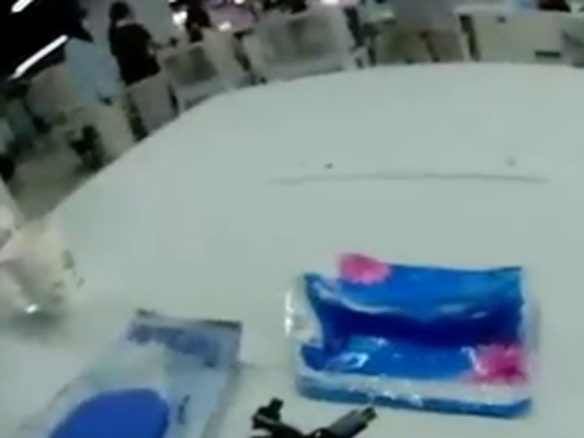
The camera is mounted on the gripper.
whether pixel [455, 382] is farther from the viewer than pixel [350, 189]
no
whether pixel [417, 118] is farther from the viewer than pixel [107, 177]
no
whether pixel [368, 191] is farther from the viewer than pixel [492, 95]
no
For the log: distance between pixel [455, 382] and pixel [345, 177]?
27.7 cm
